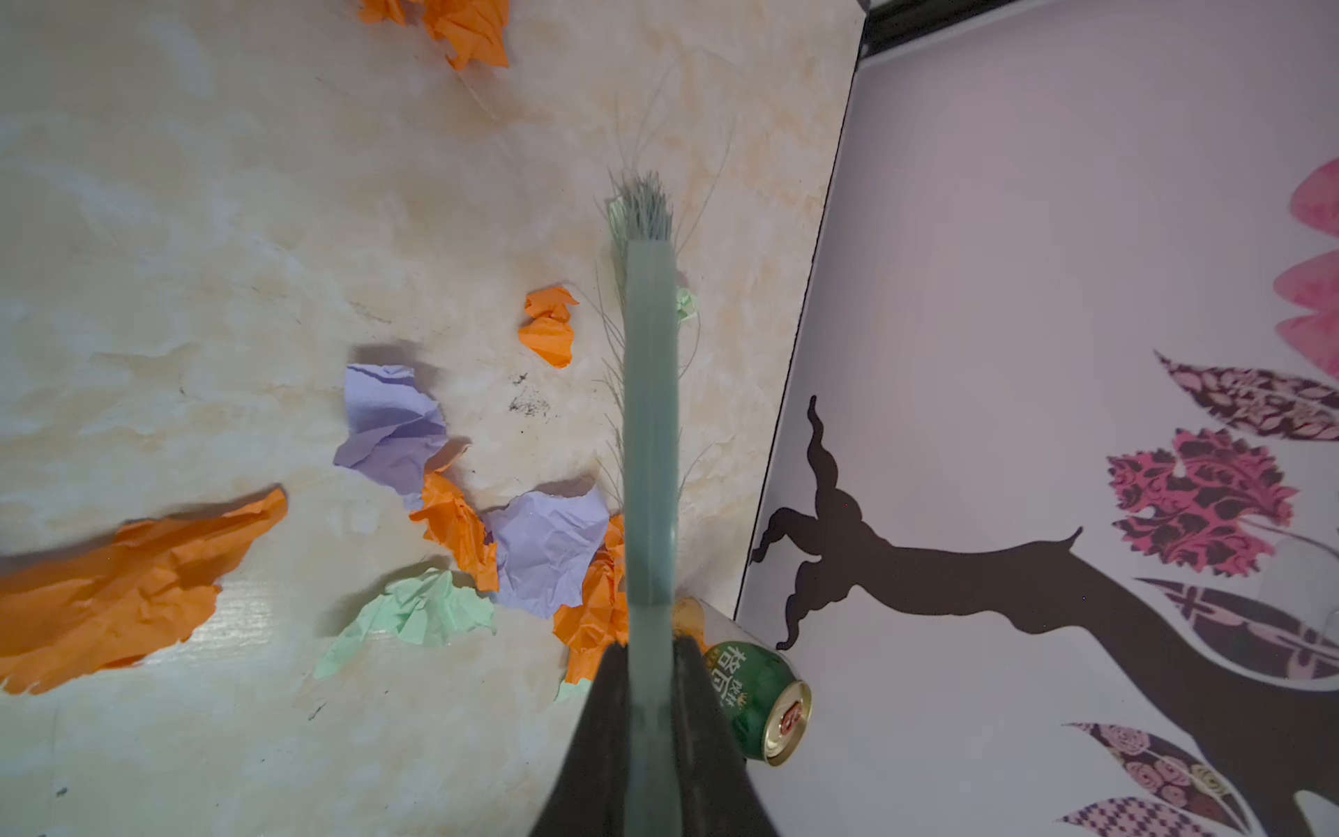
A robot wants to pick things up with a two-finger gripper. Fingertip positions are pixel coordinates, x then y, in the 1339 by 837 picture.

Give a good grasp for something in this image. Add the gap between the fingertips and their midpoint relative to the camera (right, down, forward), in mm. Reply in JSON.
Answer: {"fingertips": [[527, 374], [568, 276]], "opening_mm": 61, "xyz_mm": [-60, -41, 279]}

